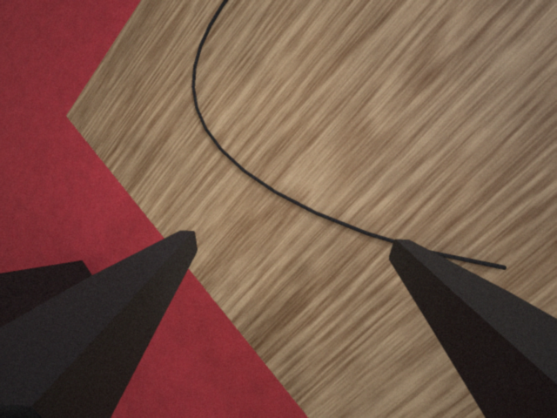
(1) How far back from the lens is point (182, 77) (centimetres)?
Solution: Estimated at 20.6 cm.
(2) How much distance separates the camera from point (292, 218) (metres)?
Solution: About 0.170 m.
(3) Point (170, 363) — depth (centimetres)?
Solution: 90.4 cm.
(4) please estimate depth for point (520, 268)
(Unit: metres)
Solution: Roughly 0.131 m from the viewpoint.
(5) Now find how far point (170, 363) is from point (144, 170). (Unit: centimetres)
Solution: approx 103.4 cm
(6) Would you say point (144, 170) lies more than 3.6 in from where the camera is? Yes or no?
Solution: Yes
